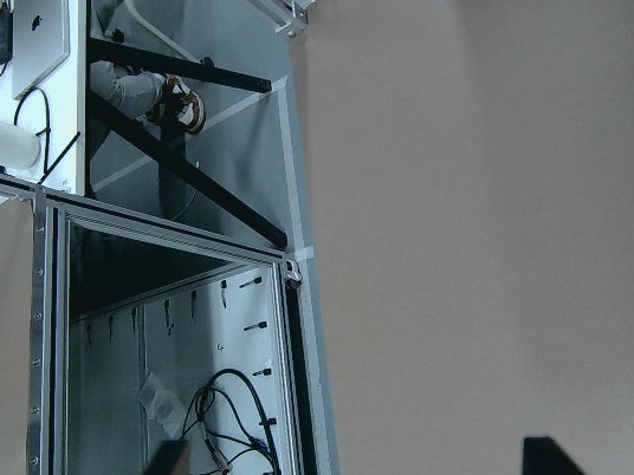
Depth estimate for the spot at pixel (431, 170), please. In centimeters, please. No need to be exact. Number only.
56

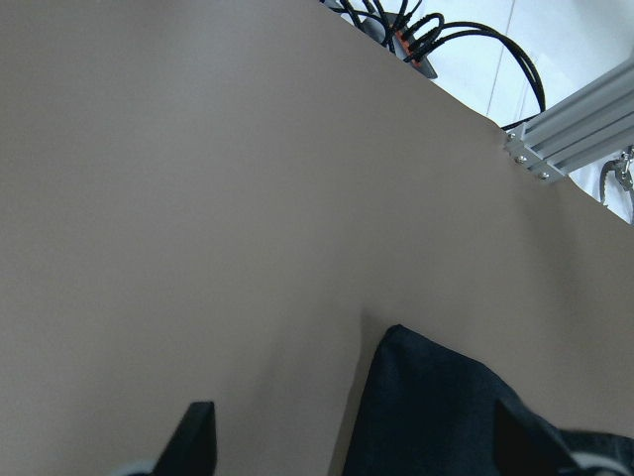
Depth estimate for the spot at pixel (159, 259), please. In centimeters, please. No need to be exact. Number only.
30

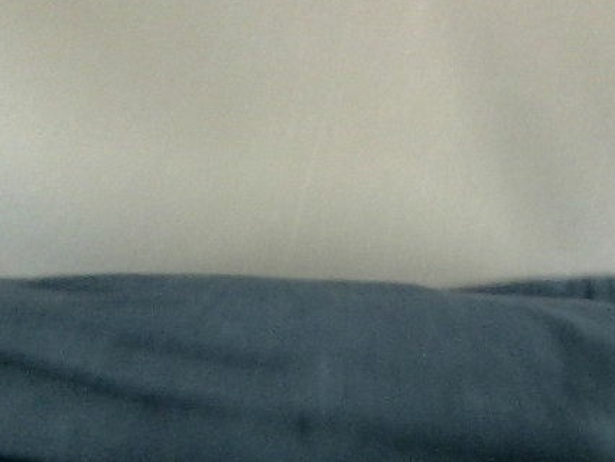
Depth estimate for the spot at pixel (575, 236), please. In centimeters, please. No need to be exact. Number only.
19

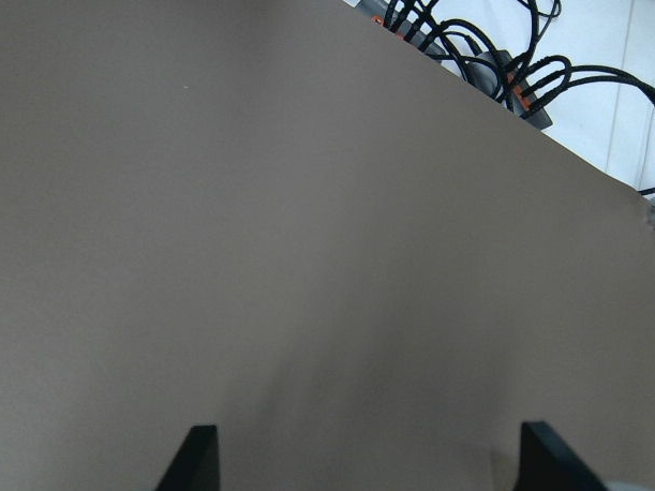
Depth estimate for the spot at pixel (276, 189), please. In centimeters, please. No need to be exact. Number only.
31

